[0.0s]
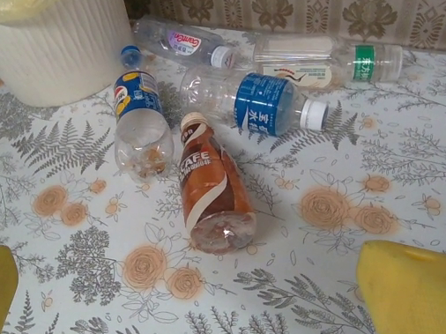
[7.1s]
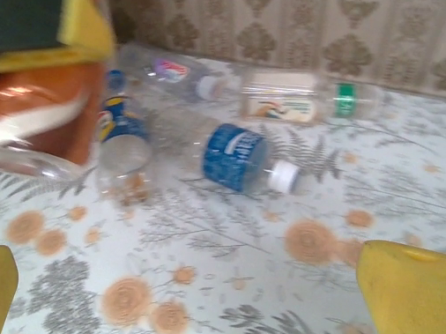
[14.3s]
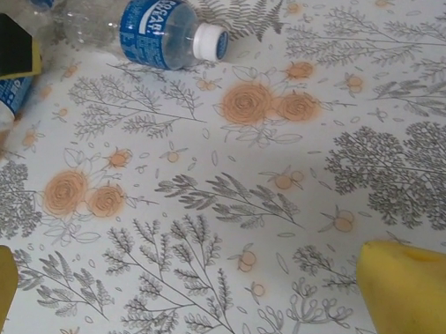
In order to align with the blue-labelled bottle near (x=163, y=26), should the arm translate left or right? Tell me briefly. From what I can see, left.
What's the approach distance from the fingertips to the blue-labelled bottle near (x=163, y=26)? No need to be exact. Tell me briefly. 227 millimeters or so.
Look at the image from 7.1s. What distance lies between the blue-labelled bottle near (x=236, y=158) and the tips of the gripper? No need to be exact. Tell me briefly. About 241 millimeters.
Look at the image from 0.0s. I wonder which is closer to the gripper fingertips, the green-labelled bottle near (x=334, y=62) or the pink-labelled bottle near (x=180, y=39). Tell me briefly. The green-labelled bottle is closer.
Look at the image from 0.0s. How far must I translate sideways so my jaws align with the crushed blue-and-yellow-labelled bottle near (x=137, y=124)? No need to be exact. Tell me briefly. About 45 millimeters to the left, I think.
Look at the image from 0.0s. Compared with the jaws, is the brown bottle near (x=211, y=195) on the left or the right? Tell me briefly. Right!
